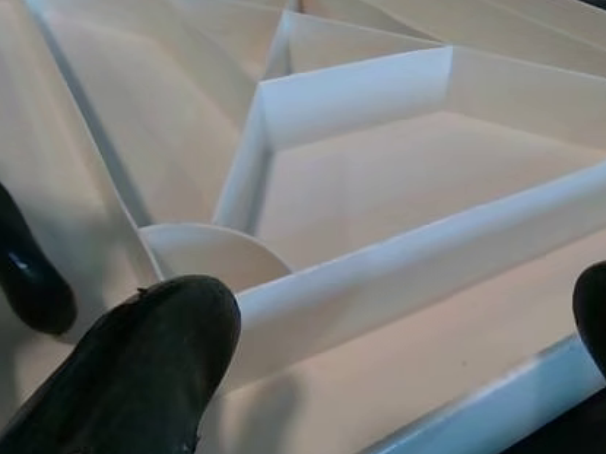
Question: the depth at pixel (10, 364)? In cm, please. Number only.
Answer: 14.8

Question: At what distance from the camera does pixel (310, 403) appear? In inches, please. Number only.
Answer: 5.6

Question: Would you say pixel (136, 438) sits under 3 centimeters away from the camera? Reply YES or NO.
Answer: NO.

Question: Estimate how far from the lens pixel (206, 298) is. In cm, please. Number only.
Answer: 9.3

